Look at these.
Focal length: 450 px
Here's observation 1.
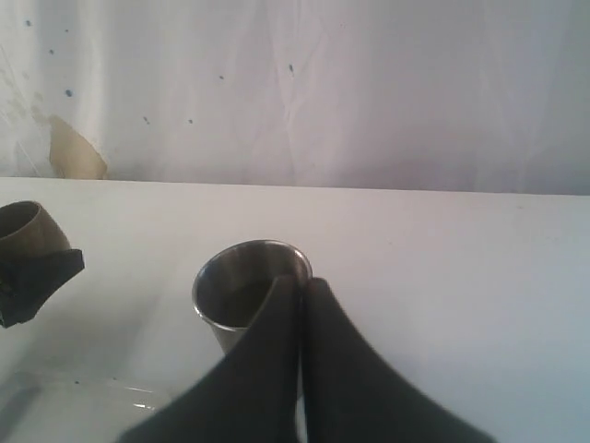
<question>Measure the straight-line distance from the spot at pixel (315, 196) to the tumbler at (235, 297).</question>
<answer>~30 cm</answer>
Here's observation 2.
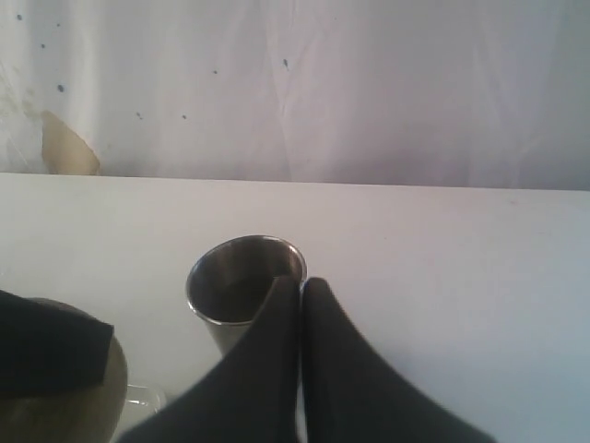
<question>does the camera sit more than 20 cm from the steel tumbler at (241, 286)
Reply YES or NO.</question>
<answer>YES.</answer>
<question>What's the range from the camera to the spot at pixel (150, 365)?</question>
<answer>About 44 cm from the camera.</answer>
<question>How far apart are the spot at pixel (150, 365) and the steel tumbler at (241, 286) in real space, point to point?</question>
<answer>I'd say 14 cm.</answer>
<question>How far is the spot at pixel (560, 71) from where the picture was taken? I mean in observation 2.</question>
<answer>Approximately 56 cm.</answer>
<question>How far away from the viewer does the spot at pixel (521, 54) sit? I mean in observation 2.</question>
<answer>Around 56 cm.</answer>
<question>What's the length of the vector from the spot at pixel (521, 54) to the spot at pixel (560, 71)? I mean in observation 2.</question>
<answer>Roughly 5 cm.</answer>
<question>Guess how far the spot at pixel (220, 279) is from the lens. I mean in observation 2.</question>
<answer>38 cm.</answer>
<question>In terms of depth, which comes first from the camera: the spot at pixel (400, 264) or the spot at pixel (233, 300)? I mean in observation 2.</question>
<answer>The spot at pixel (233, 300) is the nearer one.</answer>
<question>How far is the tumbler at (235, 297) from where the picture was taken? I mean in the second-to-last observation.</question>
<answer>39 cm or so.</answer>
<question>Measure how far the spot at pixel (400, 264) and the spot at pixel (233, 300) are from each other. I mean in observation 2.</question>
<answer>Around 21 cm, point to point.</answer>
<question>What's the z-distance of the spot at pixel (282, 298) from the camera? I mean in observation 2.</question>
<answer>The depth is 10 cm.</answer>
